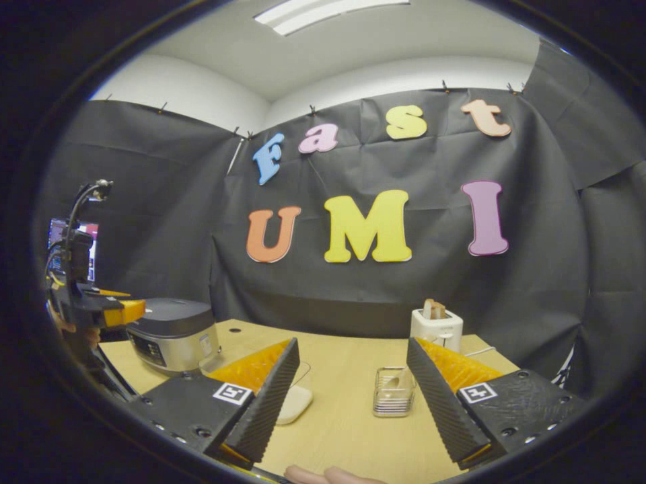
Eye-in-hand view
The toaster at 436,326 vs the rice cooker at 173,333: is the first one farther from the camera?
yes
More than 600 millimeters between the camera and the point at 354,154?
yes
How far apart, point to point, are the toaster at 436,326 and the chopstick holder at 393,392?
258 millimeters
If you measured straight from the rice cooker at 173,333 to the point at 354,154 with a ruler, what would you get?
1002 millimeters
